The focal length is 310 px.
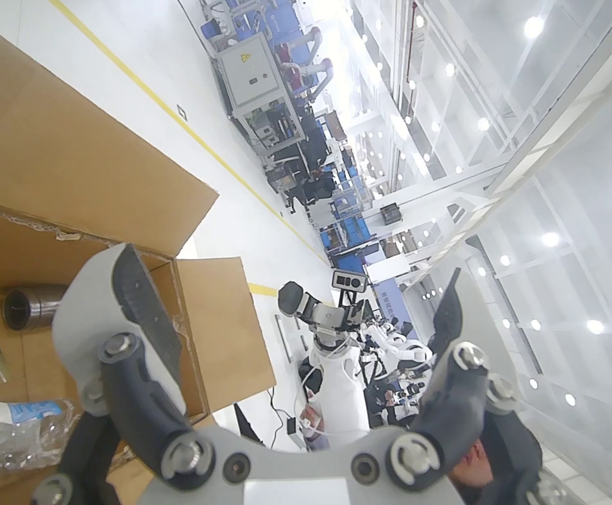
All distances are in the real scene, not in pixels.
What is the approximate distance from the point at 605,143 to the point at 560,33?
67.83 inches

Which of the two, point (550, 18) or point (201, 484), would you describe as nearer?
point (201, 484)

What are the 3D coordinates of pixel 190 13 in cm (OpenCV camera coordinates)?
(-159.0, -330.1, 410.8)

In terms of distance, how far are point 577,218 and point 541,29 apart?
319.5 centimetres

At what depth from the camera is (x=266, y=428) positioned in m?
2.10

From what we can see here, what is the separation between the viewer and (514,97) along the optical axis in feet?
17.71

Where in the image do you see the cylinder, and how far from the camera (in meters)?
[28,307], 0.344 meters

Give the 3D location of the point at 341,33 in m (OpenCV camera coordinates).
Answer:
(0.826, -5.074, 6.969)

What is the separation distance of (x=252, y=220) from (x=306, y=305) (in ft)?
10.26

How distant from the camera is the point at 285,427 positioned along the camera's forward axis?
2371 millimetres

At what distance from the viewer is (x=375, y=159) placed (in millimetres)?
8123

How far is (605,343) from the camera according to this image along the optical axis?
18.193 feet

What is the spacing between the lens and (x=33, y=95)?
0.715 ft

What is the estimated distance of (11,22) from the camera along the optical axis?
3.981ft

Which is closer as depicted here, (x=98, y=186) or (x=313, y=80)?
(x=98, y=186)

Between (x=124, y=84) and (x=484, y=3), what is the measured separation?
627.4 centimetres

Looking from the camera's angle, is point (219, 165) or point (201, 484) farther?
point (219, 165)

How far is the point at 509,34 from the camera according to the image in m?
4.97
